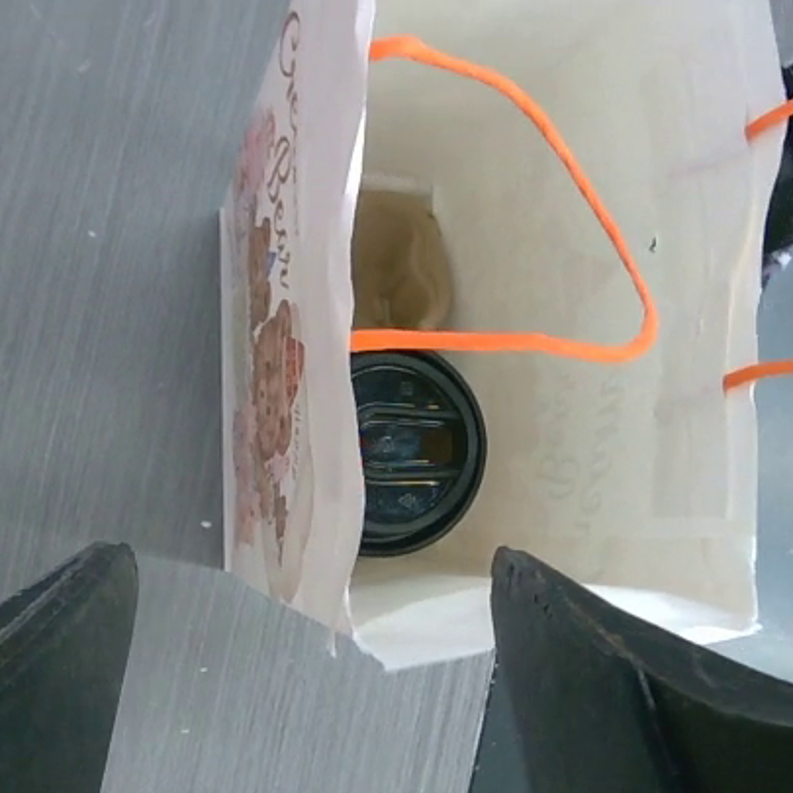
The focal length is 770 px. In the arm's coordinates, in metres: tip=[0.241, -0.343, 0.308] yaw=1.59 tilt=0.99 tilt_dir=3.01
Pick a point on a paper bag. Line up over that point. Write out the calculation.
Paper bag: at (621, 474)
Spot straight below the gripper: (206, 545)
Error right in the image ~ 0.129 m
Error up in the image ~ 0.026 m
Image right, in the arm's axes = (cos(yaw), sin(yaw)) = (cos(1.59), sin(1.59)) = (-0.019, 1.000)
Image up, in the arm's axes = (-sin(yaw), cos(yaw)) = (-1.000, -0.019)
Move = error right * image right + error up * image up = 0.129 * (-0.019, 1.000) + 0.026 * (-1.000, -0.019) = (-0.028, 0.129) m
Goal = tip + move = (0.241, -0.343) + (-0.028, 0.129) = (0.213, -0.214) m
Distance to move = sqrt((-0.028)**2 + 0.129**2) = 0.132 m
Lined up to begin with (within 0.02 m)? 0.132 >= 0.02, so no
